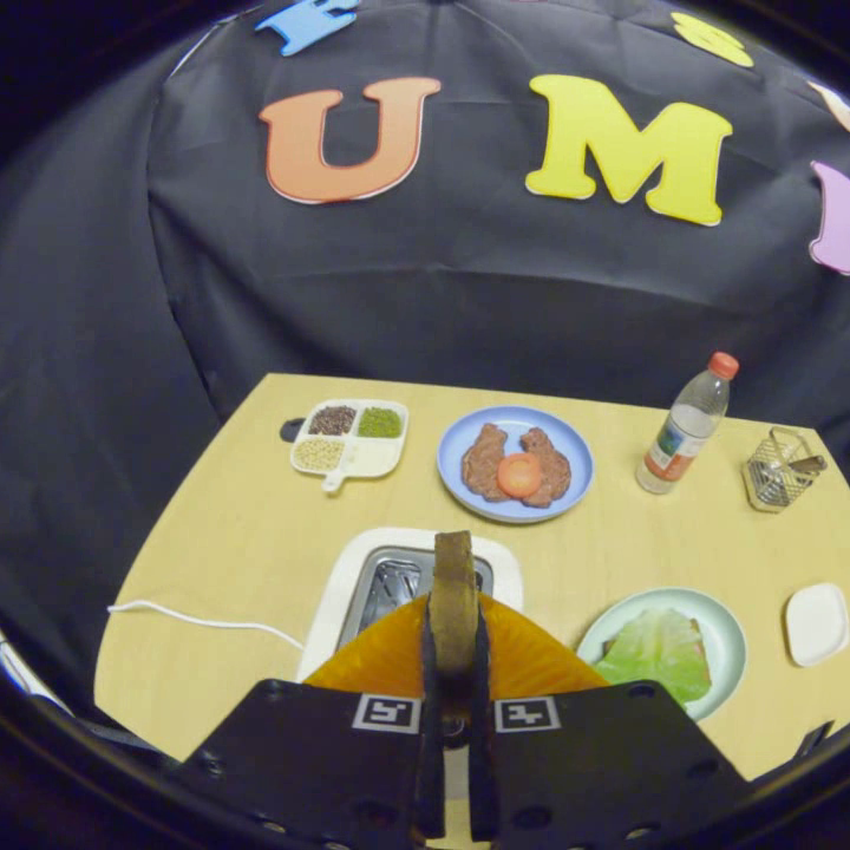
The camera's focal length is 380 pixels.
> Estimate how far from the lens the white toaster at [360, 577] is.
The camera is 21.4cm from the white toaster at [360, 577].
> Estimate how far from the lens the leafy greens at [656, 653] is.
The camera is 27.2cm from the leafy greens at [656, 653].
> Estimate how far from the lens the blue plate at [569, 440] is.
The camera is 53.2cm from the blue plate at [569, 440].
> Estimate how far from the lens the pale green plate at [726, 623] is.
The camera is 28.9cm from the pale green plate at [726, 623].
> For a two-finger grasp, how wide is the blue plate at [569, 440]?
Looks like 21.0cm.
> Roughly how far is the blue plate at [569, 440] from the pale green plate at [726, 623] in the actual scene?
About 36.2cm.
